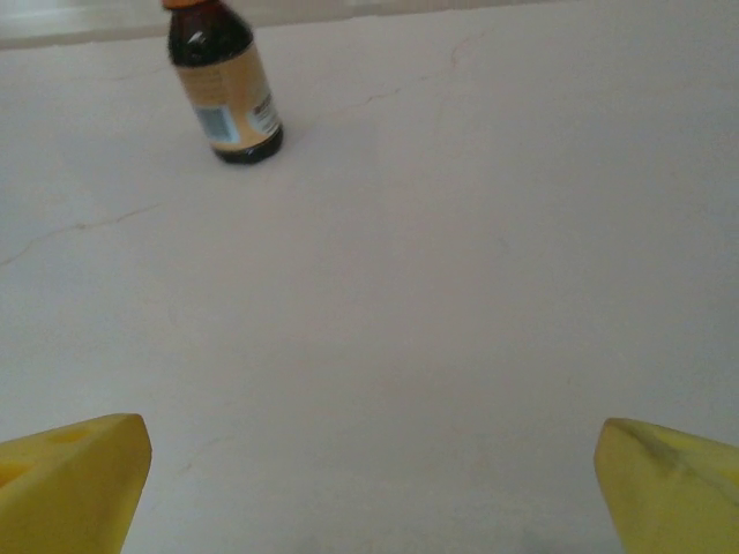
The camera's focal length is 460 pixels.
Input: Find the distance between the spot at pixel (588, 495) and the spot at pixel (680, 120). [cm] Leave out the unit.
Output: 21
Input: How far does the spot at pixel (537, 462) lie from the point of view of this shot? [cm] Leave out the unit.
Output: 15
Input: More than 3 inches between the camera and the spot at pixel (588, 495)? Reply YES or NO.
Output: YES
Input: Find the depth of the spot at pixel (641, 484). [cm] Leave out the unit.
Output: 8
